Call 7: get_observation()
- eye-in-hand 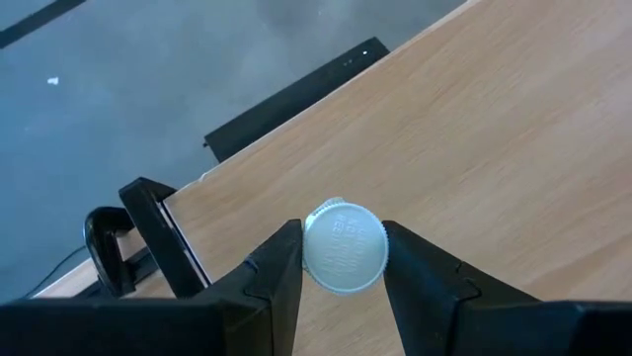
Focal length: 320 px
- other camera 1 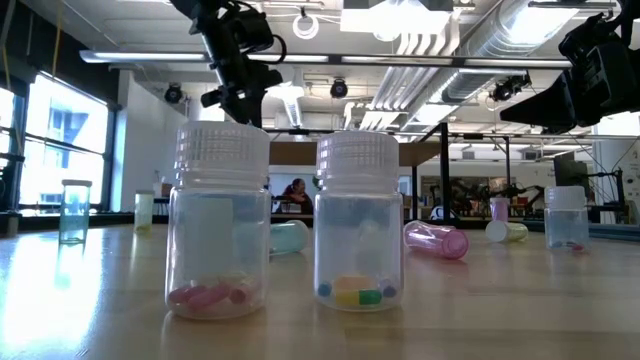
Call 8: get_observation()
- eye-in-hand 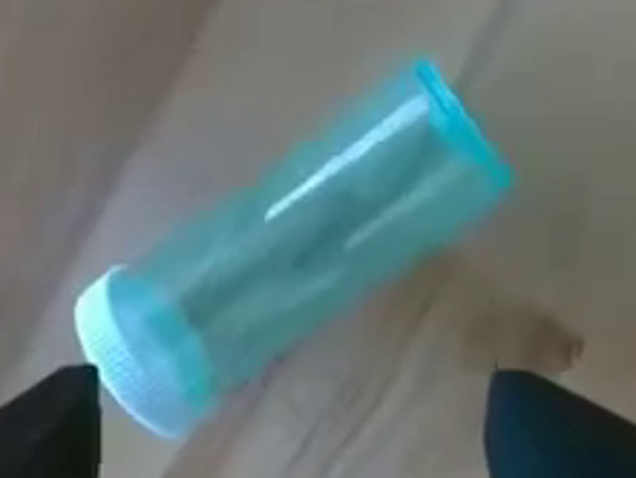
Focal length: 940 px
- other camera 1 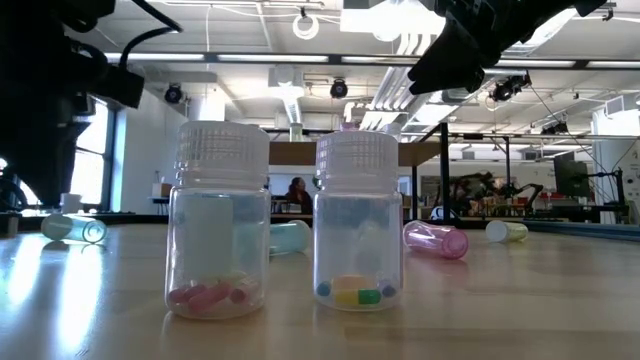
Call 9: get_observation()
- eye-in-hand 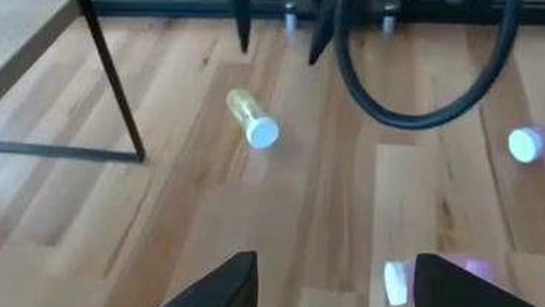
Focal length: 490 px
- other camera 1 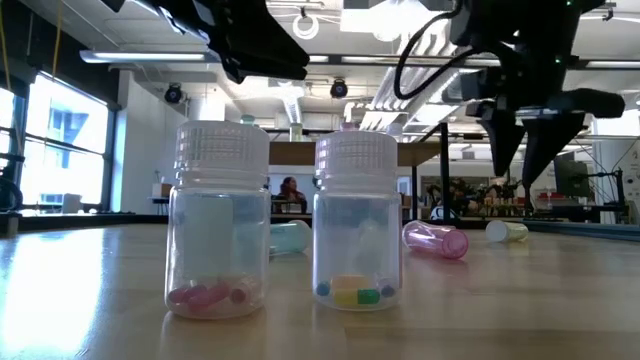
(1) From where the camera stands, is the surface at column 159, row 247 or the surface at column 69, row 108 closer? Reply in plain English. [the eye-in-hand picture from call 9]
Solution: Comparing the surface at column 159, row 247 with the surface at column 69, row 108, the nearer to the camera is the surface at column 159, row 247.
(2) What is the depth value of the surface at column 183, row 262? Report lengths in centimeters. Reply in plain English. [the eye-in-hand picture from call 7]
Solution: The surface at column 183, row 262 lies at roughly 12.4 centimetres from the camera.
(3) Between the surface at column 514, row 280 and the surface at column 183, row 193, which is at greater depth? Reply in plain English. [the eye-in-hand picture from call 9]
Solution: Comparing the surface at column 183, row 193 and the surface at column 514, row 280, the more distant object is the surface at column 183, row 193.
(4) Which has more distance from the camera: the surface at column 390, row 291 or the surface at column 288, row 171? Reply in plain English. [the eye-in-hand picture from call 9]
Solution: Of the surface at column 288, row 171 and the surface at column 390, row 291, the camera is farther from the surface at column 288, row 171.
